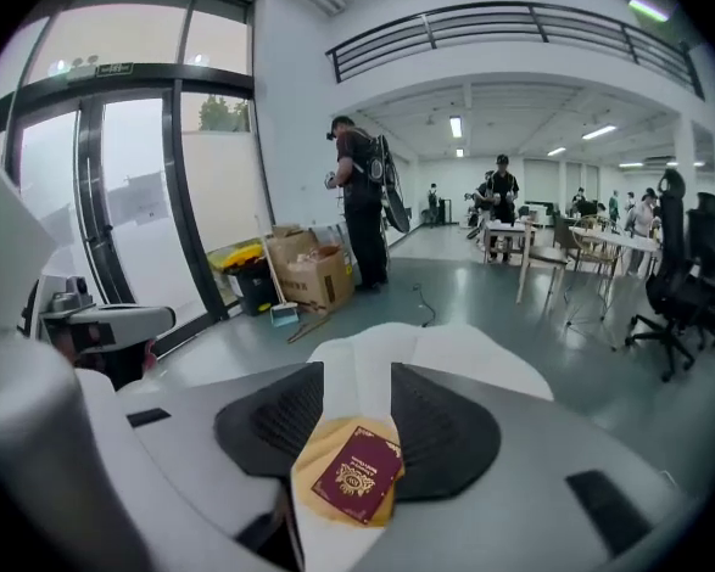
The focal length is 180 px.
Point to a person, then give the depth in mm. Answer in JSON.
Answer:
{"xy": [361, 201], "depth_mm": 1564}

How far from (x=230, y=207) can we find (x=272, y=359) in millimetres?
1686

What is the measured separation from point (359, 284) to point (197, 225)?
1.908 m

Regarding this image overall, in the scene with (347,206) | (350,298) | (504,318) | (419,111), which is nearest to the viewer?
(504,318)

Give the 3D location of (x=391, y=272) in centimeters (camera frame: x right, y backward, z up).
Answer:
(47.1, -249.8, 19.1)

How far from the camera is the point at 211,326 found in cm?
164.7

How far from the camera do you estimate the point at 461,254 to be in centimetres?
303.4

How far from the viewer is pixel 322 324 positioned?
1.556 m

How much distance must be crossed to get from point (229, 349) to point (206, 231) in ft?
4.034

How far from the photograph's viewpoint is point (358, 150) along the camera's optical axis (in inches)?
54.27

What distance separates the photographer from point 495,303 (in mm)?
1416

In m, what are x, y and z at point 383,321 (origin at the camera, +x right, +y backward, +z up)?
(0.207, -1.473, -0.293)

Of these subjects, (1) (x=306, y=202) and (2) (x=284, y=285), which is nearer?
(2) (x=284, y=285)

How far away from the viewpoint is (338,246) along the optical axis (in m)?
1.664

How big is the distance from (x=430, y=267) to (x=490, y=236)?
920mm

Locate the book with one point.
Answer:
[358,472]

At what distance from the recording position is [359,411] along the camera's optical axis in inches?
24.31

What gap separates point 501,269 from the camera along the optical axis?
2.016 m

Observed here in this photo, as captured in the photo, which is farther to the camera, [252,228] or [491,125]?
[491,125]

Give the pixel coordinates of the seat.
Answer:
(453,353)
